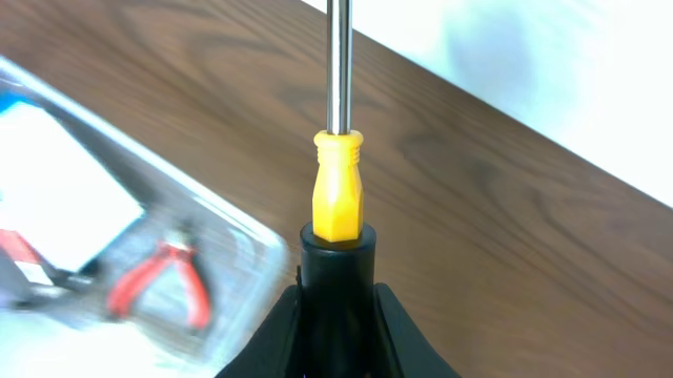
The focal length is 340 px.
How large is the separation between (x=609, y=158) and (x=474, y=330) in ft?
0.804

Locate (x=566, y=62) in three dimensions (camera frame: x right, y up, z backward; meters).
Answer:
(0.204, 0.109, -0.295)

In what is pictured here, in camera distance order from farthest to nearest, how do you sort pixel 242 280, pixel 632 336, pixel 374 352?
pixel 632 336 → pixel 242 280 → pixel 374 352

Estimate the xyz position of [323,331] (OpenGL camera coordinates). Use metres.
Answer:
(-0.002, -0.034, -0.079)

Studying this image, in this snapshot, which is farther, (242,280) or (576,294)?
(576,294)

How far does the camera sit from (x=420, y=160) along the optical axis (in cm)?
37.3

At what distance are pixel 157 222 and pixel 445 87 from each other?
13.25 inches

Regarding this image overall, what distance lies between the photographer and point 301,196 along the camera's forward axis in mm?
348

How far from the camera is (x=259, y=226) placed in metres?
0.338

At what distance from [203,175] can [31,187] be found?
0.447 ft

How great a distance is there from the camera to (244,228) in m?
0.336

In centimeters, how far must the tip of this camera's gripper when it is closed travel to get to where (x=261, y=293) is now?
25.5

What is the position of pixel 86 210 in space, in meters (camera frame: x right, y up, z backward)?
(-0.211, -0.020, -0.289)

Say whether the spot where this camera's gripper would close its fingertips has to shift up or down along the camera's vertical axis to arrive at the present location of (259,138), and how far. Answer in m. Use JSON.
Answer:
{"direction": "up", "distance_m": 0.085}

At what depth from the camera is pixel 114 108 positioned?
331mm

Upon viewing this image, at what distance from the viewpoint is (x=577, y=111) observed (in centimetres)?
33.4

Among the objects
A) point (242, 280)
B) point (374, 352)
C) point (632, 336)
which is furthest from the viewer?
point (632, 336)

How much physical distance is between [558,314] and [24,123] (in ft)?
1.839

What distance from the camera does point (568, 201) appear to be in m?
0.395

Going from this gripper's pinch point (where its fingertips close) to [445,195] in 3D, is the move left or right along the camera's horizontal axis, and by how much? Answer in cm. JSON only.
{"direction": "right", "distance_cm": 12.2}

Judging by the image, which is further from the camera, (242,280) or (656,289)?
(656,289)

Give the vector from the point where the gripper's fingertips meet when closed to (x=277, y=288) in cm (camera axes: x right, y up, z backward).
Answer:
(-5.5, -6.4, -23.9)

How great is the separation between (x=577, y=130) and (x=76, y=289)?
1.702 feet

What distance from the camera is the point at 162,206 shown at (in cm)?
32.6

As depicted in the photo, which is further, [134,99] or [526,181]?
[526,181]

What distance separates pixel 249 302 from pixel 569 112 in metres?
0.370

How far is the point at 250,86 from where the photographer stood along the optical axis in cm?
35.5
